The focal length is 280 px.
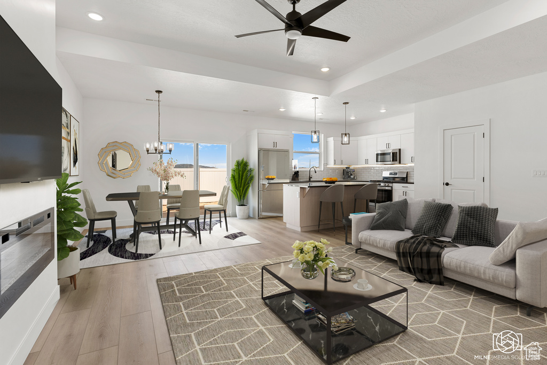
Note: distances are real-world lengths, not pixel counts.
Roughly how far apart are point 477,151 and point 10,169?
6.08 m

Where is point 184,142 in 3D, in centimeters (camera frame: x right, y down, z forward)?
(-210, -95, 667)

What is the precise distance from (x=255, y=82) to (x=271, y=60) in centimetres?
45

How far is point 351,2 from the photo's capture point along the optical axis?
2.91 m

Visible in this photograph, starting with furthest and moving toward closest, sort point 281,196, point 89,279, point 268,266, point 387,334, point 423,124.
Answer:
point 281,196
point 423,124
point 89,279
point 268,266
point 387,334

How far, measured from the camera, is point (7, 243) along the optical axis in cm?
153

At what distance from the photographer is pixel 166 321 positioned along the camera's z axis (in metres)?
2.21

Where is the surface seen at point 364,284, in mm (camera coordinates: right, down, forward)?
(684, 762, 2119)

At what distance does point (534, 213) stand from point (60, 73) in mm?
7068

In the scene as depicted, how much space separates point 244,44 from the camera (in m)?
3.85

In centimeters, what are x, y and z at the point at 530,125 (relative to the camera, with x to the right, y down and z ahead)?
(389, -86, 426)

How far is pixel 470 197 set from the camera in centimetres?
509

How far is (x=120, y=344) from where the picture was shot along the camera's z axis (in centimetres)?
192

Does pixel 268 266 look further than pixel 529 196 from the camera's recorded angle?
No

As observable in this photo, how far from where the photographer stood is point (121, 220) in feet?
19.7

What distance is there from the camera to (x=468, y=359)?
175 centimetres

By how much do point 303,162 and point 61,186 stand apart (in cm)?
637

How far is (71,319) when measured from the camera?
7.32 ft

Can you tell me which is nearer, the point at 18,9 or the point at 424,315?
the point at 18,9

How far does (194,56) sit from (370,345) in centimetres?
419

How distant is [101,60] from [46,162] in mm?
2227

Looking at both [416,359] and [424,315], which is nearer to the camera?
[416,359]

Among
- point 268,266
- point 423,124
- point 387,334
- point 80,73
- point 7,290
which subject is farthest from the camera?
point 423,124
